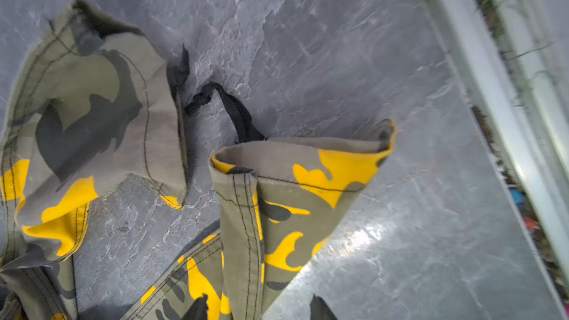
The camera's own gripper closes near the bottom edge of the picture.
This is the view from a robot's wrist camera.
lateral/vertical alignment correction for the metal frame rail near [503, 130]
Right 15.8 centimeters, up 5.3 centimeters

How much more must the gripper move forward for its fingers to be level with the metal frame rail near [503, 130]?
7.6 centimeters

